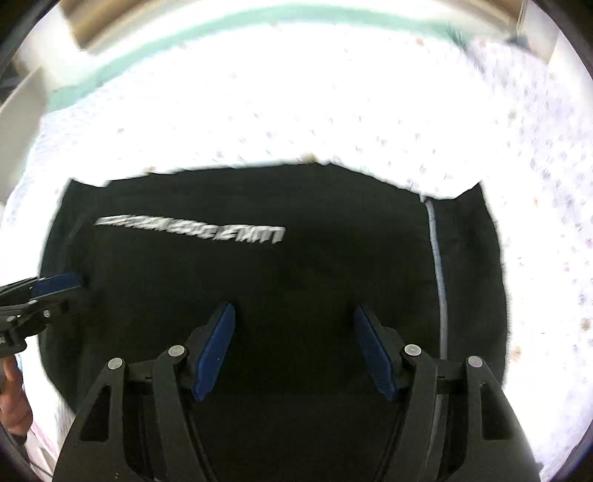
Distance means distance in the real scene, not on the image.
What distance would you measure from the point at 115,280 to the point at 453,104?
0.52 metres

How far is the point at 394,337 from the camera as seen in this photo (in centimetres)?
8.3

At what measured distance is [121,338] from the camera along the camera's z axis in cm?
11.6

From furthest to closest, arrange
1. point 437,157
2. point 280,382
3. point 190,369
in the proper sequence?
point 437,157 → point 280,382 → point 190,369

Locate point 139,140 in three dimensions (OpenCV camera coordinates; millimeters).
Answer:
(-292, -201, 316)

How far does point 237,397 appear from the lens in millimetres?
105

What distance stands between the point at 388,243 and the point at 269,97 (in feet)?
1.00

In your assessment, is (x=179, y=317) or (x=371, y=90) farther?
(x=371, y=90)

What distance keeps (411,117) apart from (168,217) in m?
0.35

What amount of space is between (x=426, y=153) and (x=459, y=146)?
0.07m

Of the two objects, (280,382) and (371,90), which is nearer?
(280,382)

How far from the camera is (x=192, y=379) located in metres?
0.06

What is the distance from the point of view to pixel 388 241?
147 millimetres

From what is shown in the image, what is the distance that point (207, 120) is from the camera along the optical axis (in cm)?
30.6

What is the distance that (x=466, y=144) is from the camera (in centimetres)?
25.4

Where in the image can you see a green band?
(186, 33)

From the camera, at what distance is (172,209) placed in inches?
6.14

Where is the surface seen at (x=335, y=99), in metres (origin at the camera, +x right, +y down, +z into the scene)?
(0.058, -0.228, 0.294)
